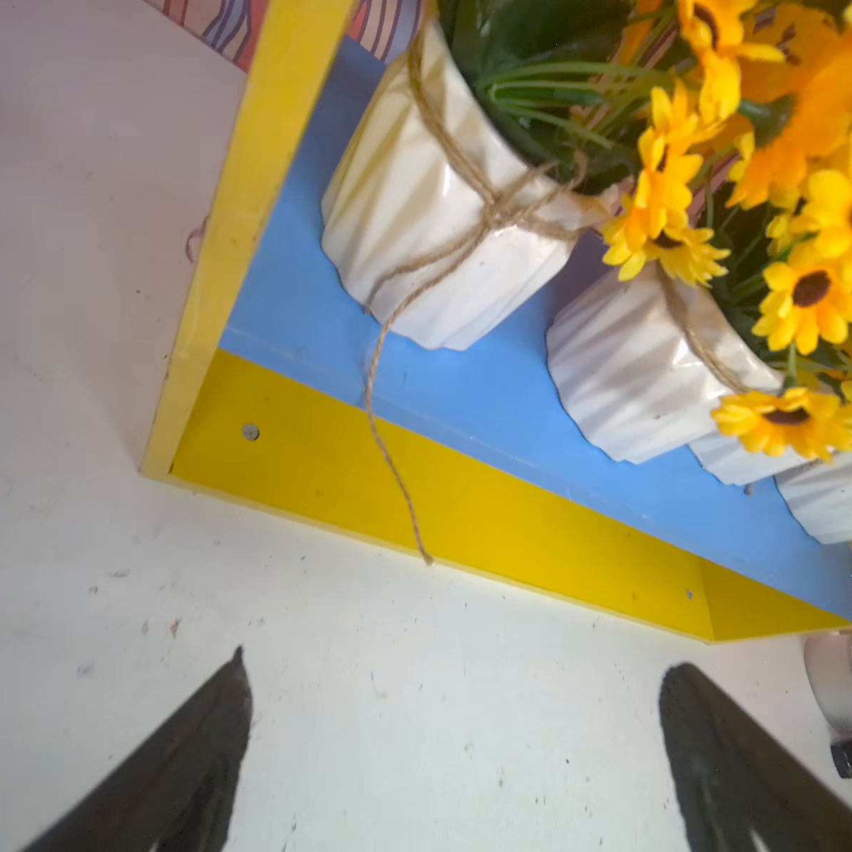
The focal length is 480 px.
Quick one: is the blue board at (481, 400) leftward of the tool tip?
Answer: No
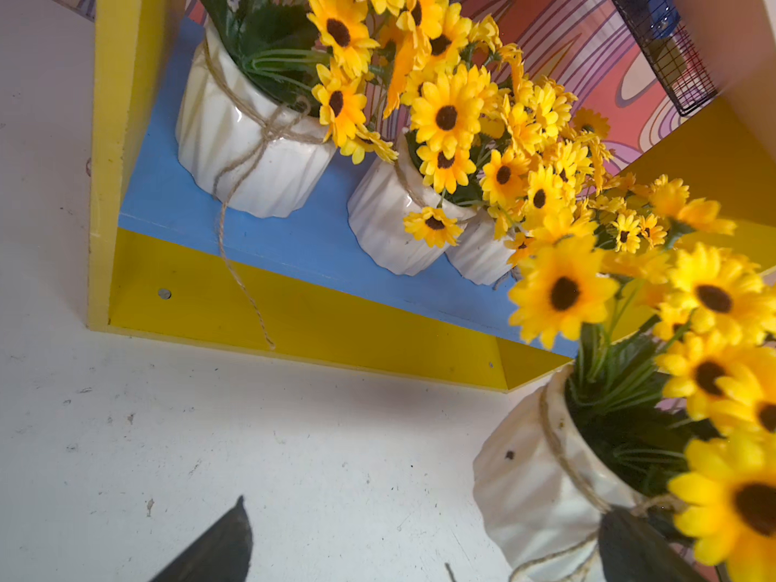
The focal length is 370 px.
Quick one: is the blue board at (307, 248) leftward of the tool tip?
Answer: Yes
